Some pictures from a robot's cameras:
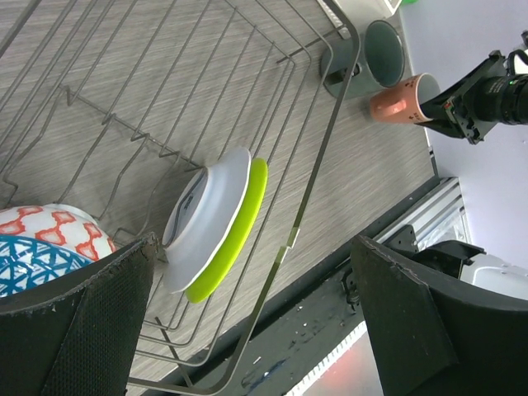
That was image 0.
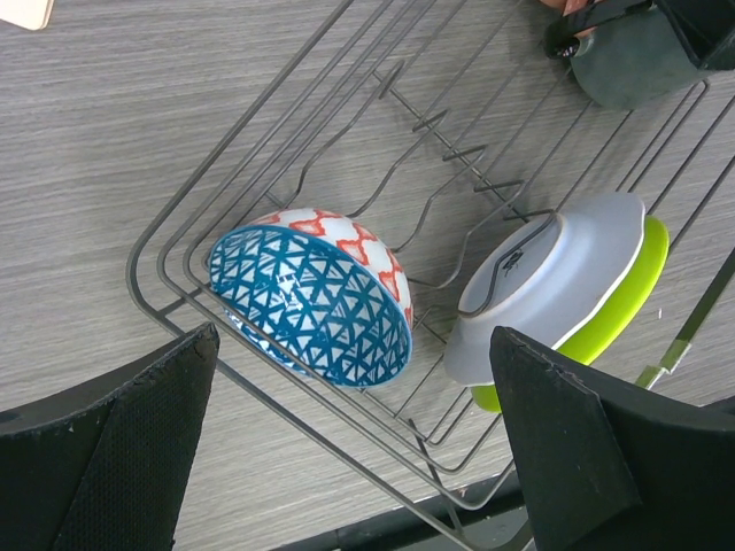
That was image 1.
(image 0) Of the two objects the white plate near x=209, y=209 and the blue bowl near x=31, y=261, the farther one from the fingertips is the blue bowl.
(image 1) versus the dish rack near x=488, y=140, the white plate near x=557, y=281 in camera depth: closer
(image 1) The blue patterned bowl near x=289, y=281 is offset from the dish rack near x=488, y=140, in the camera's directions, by 0.14 m left, 0.11 m down and 0.06 m back.
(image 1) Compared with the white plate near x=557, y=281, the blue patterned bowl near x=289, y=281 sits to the left in the photo.
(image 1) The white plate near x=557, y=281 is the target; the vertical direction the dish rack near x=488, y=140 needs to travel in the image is down.
